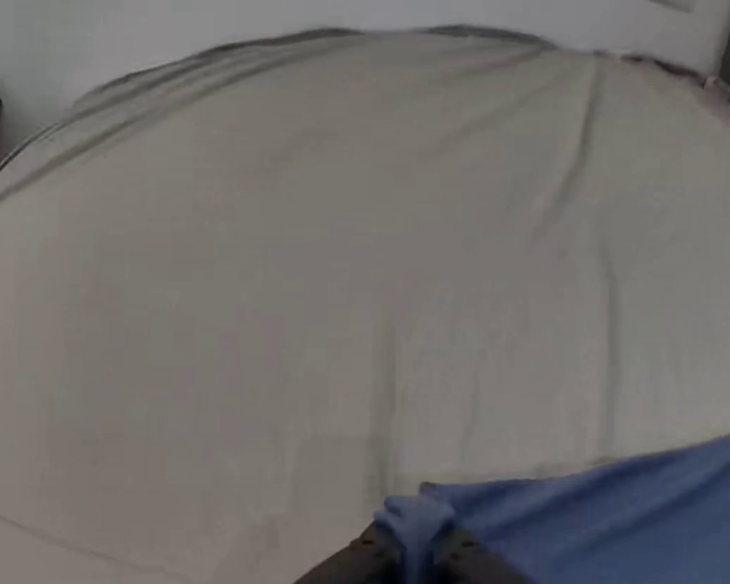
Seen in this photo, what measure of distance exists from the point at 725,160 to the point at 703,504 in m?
0.606

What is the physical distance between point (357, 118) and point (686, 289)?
416 millimetres

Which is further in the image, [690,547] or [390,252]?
[390,252]

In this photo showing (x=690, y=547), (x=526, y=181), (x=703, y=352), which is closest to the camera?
(x=690, y=547)

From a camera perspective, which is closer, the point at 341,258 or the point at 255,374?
the point at 255,374

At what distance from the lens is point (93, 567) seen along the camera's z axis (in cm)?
16.0

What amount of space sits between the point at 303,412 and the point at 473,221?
21.0cm

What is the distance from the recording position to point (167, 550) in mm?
169

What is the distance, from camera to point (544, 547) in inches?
5.49

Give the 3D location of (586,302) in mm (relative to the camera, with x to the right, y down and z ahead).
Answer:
(160, 4, 261)

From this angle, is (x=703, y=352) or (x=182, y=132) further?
(x=182, y=132)

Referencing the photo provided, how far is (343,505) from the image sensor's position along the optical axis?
183 mm

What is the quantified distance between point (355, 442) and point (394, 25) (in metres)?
1.043

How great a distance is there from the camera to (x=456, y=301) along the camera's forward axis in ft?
0.882

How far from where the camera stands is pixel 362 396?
0.225 metres

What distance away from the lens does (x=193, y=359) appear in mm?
253

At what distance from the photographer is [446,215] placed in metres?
0.335

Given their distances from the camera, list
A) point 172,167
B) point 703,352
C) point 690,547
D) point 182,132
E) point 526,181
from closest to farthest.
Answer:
point 690,547 → point 703,352 → point 526,181 → point 172,167 → point 182,132

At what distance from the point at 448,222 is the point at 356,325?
0.424 feet

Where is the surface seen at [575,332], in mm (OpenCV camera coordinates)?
(141, 25, 244)

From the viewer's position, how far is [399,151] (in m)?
0.420

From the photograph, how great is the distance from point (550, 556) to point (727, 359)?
222 millimetres

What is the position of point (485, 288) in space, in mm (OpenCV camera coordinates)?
(84, -4, 276)
